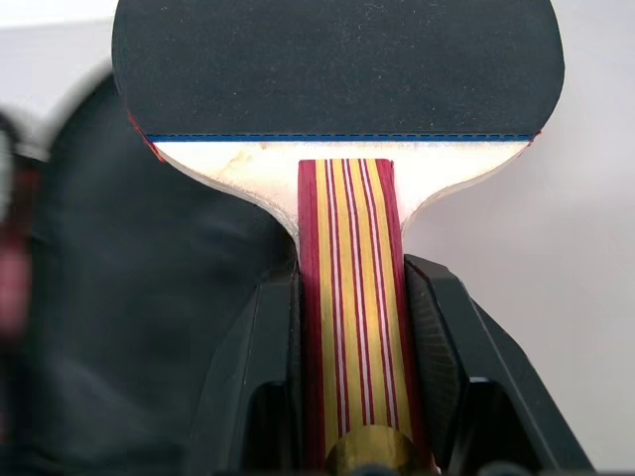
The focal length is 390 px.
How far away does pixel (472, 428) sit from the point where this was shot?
6.2 centimeters
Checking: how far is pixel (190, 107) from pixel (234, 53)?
2.2 centimeters
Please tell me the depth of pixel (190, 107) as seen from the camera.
11.5 centimeters
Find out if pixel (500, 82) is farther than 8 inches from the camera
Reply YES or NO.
NO
